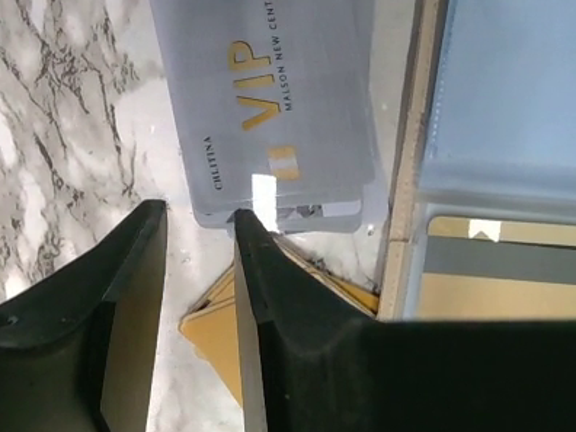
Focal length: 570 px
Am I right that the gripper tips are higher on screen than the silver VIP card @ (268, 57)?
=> no
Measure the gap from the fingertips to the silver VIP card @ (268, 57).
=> around 52 millimetres
